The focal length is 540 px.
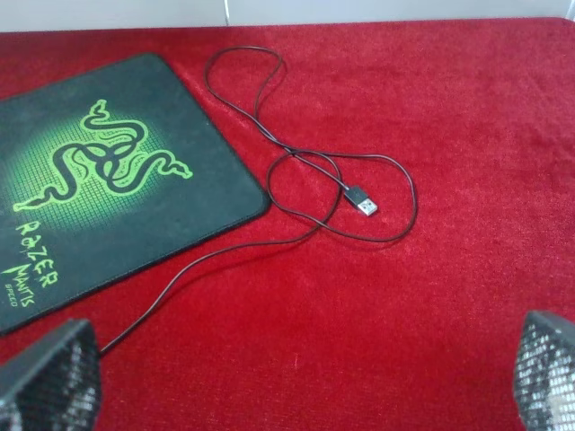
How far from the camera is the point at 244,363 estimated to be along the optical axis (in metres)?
0.378

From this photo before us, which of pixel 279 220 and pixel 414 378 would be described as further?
pixel 279 220

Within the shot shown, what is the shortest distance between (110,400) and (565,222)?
370 mm

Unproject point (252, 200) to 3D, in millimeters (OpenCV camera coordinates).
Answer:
(-28, -16, 469)

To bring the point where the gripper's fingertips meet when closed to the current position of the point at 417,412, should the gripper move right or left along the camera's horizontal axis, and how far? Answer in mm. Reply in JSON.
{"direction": "right", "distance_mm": 80}

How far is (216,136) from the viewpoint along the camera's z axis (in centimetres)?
52.4

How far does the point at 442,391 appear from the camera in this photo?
0.357 meters

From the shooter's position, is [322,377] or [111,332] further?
[111,332]

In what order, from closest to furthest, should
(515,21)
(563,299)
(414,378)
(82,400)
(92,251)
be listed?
(82,400), (414,378), (563,299), (92,251), (515,21)

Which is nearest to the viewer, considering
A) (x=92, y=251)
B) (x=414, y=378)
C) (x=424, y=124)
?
(x=414, y=378)

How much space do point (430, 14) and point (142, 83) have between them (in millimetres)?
341

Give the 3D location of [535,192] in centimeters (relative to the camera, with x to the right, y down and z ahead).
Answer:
(21.1, -2.2, 46.2)

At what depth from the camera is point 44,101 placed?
1.869 ft

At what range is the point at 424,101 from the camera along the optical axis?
546 mm

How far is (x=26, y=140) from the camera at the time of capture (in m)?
0.532

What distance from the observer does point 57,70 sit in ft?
2.002

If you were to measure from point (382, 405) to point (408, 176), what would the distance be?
0.208m

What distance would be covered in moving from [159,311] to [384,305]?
0.549 feet

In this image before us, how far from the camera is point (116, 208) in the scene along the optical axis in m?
0.470

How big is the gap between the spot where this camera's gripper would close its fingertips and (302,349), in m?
0.270

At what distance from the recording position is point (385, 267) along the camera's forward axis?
1.381 feet

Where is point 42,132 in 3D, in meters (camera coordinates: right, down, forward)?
(-0.239, -0.085, 0.538)

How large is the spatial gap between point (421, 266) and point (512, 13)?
1.261 ft

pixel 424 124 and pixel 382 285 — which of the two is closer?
pixel 382 285

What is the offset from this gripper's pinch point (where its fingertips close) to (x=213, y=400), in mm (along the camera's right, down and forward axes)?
(-53, 90, 244)

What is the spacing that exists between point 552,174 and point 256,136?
0.268 meters

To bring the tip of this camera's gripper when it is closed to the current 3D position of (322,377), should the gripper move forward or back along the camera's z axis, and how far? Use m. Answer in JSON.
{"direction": "forward", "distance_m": 0.249}
